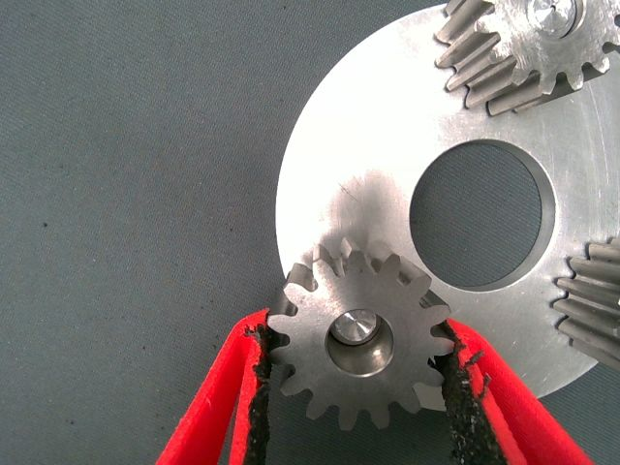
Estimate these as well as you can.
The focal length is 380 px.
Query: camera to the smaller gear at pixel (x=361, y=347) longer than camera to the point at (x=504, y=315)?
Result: No
